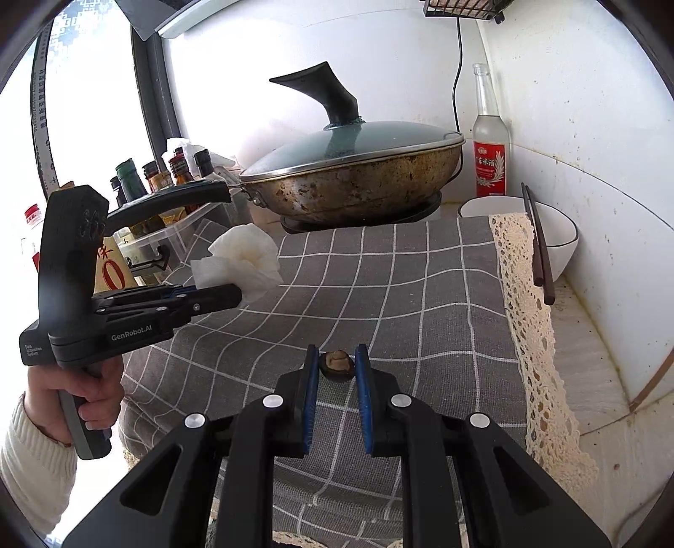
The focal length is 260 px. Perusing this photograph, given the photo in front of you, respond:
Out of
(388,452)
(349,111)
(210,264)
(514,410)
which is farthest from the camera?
(349,111)

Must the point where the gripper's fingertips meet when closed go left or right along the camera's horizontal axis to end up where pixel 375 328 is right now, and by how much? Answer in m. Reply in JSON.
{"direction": "right", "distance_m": 0.026}

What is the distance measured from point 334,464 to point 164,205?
0.969 ft

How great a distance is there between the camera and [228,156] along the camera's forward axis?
52.9 centimetres

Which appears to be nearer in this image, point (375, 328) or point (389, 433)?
point (389, 433)

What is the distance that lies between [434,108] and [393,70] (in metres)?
0.11

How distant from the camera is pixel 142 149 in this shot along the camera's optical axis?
1.554ft

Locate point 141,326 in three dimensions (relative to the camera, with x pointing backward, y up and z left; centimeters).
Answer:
(-10.8, -2.3, 10.4)

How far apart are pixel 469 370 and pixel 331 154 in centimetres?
20.2

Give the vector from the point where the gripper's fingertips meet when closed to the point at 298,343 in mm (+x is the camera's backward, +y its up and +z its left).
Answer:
(-48, -6, 27)

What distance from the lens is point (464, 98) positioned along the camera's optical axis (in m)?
0.33

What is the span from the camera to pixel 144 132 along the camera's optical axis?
444 millimetres

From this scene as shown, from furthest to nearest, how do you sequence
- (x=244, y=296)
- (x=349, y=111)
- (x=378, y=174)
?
(x=349, y=111)
(x=378, y=174)
(x=244, y=296)

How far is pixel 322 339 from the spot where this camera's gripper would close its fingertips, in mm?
53

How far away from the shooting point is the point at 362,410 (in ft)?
0.27

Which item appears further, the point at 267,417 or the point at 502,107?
the point at 502,107

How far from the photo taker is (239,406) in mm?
140

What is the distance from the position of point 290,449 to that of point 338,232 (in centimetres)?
23.4

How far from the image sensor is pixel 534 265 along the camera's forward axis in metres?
0.15

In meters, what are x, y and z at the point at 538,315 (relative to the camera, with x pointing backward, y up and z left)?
(-0.140, -0.023, -0.143)

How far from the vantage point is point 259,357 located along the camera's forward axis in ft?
0.52

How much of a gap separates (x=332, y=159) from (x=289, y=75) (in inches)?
3.61

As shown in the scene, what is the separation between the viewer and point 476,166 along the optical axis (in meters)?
0.38

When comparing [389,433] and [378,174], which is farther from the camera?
[378,174]

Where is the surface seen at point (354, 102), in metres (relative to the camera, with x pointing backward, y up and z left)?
(-0.279, 0.238, -0.024)

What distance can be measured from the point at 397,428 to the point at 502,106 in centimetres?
49.8

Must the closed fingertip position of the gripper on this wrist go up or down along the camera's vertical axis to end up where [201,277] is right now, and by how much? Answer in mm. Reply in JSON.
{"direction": "up", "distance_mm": 41}
